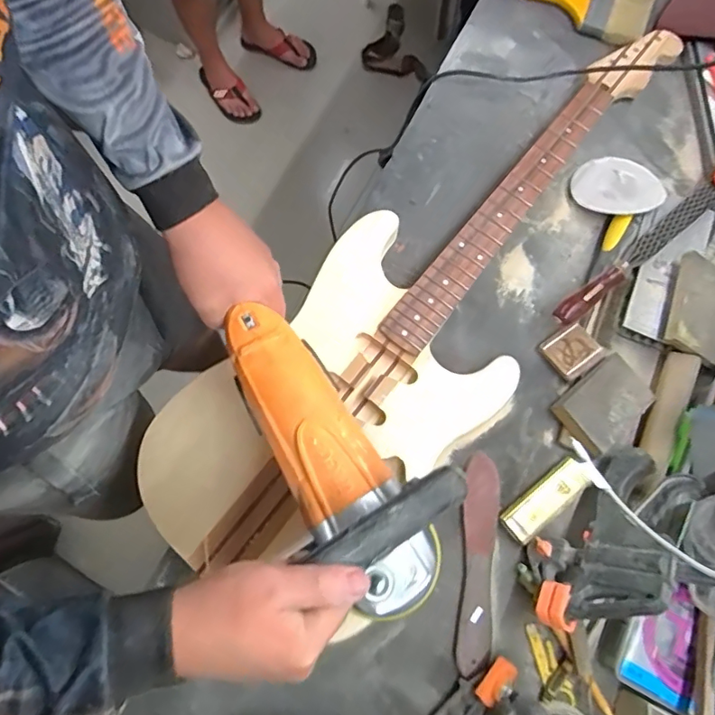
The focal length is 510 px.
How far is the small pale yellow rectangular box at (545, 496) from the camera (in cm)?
57.3
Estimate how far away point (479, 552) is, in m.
0.55
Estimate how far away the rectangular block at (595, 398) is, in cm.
58.1
